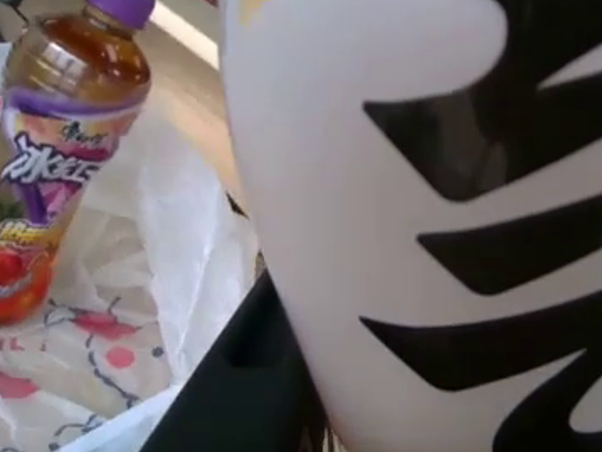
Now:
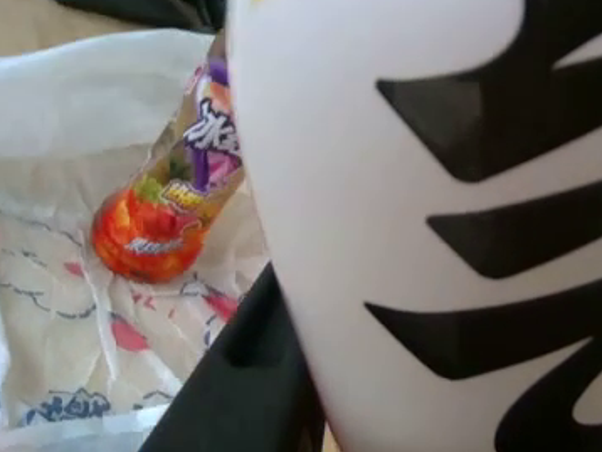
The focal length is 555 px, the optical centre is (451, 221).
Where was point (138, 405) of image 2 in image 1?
[54, 444]
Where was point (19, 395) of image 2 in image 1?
out of view
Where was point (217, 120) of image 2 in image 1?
[42, 152]
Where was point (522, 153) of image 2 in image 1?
moved
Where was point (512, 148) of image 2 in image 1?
moved
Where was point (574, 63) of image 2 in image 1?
moved
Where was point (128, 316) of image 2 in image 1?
out of view
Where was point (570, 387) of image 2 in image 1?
on the gripper
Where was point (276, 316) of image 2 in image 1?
on the gripper
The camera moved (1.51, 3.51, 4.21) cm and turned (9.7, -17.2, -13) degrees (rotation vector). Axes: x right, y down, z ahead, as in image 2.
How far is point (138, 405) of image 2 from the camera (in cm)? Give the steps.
Match in image 1: (54, 444)
Lens distortion: small
With the camera's turn undone = (54, 444) rotated by (-9.7, 17.2, 13) degrees = (206, 443)
Shift in x = 206 - 138 = 68 px
Pixels from centre = 206 - 451 = -245 px
Depth = (focal length * move right - pixels from centre * move ahead) / shift = (555 * 1.51 - (-245) * 4.21) / 68 = (838.05 - (-1031.45)) / 68 = 1869.5 / 68 = 27.5 cm
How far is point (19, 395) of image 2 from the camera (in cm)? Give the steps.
Match in image 1: out of view, so can't triangulate
Depth ≈ 24.9 cm
